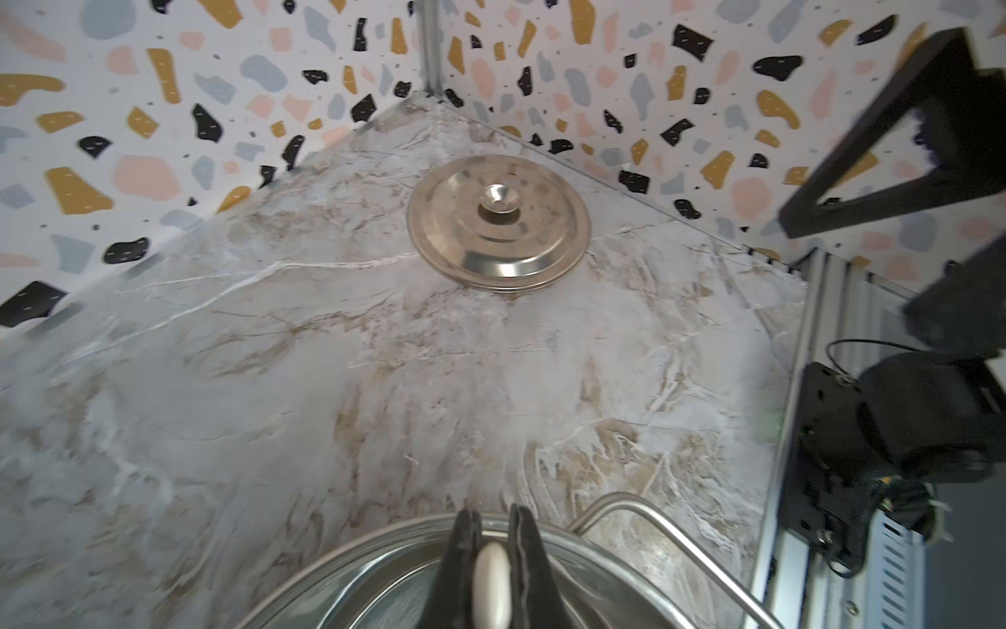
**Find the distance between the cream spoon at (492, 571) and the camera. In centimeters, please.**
7.7 centimeters

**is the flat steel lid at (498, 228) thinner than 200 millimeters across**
no

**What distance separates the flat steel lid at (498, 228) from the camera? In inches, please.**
18.8 inches

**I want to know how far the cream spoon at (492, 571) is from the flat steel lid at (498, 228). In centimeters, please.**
43.5 centimeters

